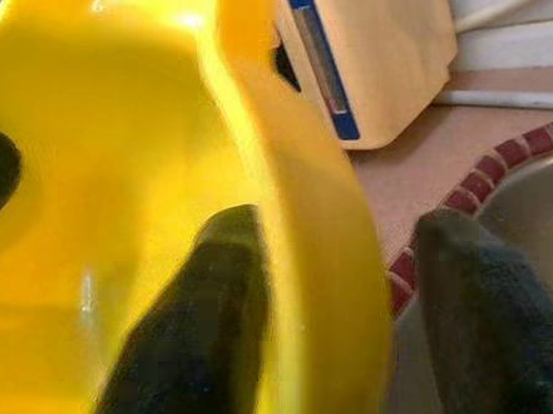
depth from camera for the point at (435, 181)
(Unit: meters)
Around 0.312 m
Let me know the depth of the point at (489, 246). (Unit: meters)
Around 0.078 m
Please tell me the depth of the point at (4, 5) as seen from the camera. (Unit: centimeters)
Around 12.9 cm
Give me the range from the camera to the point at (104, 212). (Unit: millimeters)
Around 146 mm
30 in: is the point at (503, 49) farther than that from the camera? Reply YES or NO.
NO
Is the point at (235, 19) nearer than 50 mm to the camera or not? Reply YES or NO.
NO
